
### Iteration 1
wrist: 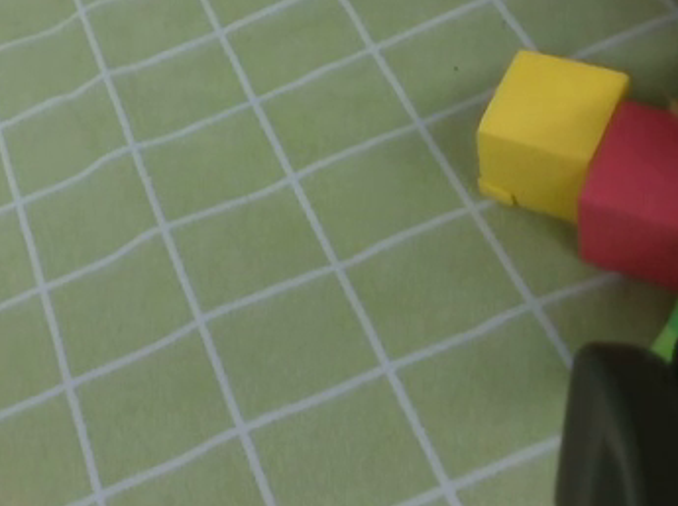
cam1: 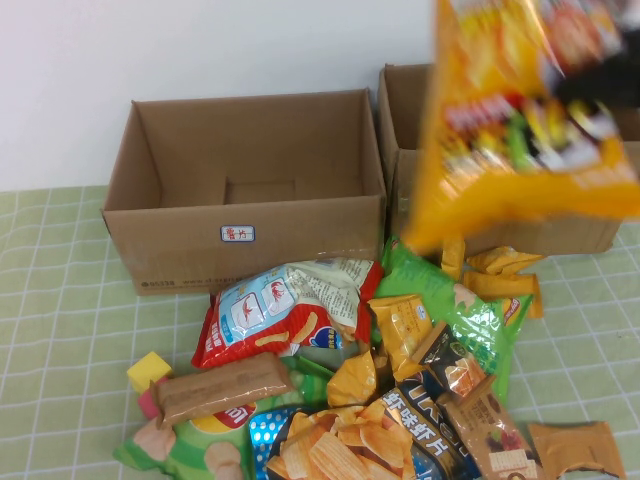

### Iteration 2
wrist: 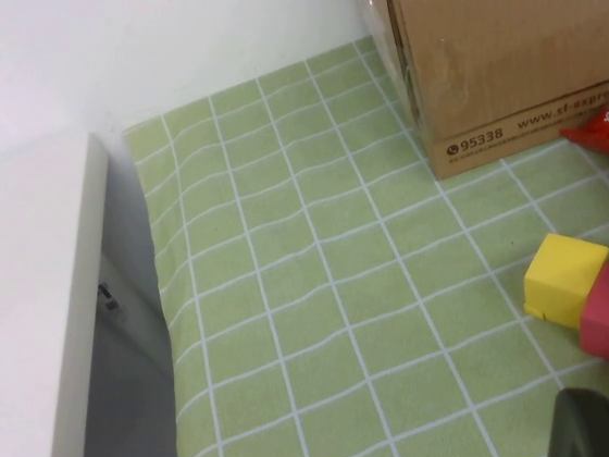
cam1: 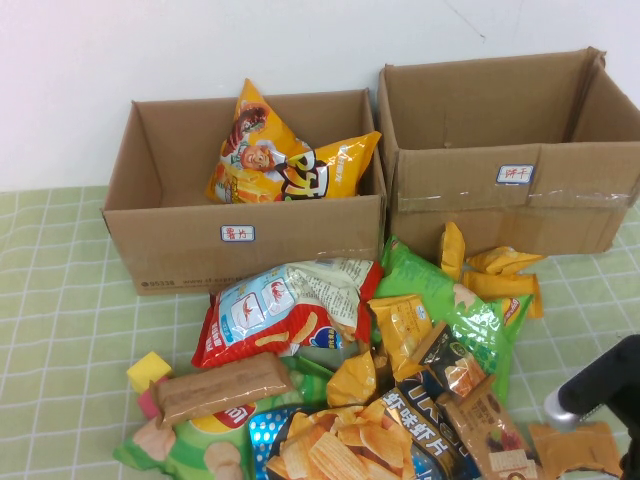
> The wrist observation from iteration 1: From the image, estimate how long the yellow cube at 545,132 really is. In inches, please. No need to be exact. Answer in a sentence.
It's about 2 in long.
